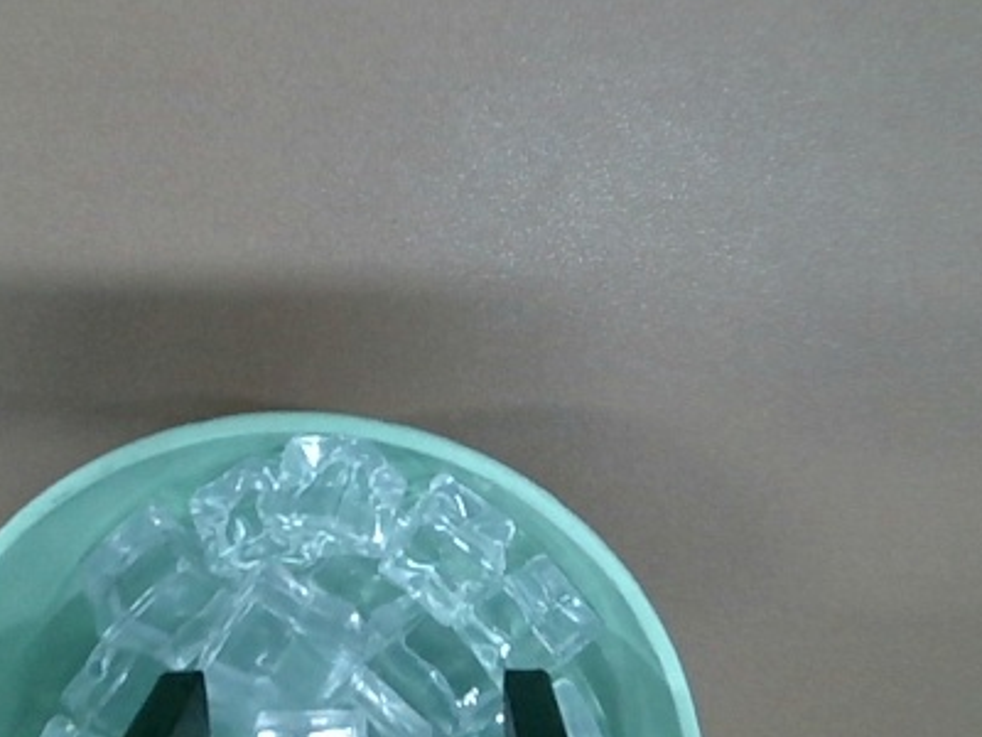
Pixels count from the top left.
Input: Which is it in the photo: is the green bowl at (8, 637) to the left or to the right of the ice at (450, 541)?
a. left
b. right
Output: a
Input: Given a 1 centimeter finger opening, is the ice too wide?
a. No
b. Yes
Output: b
